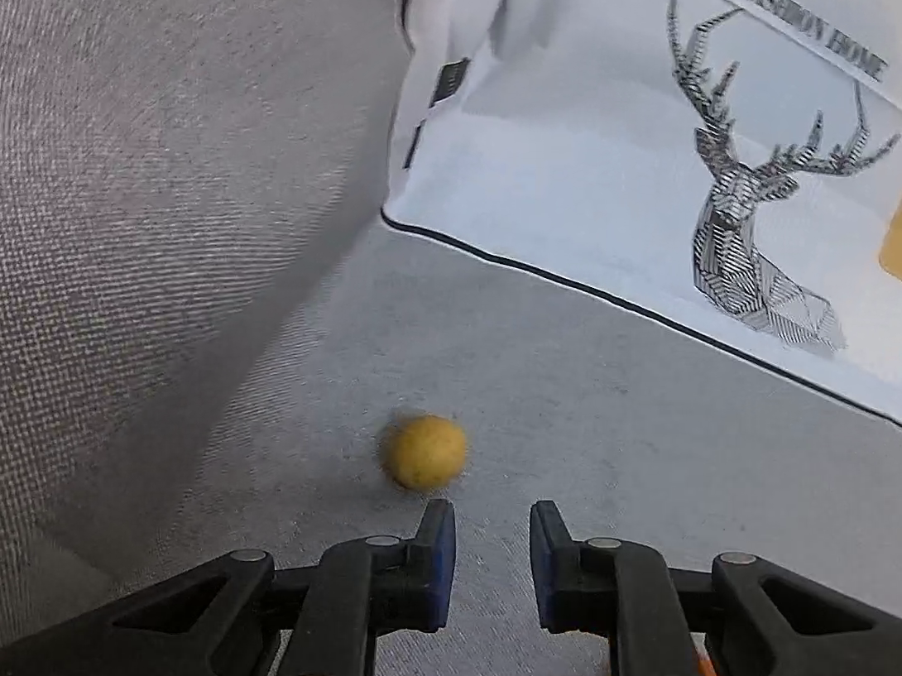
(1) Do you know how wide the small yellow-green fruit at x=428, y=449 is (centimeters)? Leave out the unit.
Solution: 2.8
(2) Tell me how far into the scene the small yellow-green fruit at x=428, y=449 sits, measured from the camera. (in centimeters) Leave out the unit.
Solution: 21.5
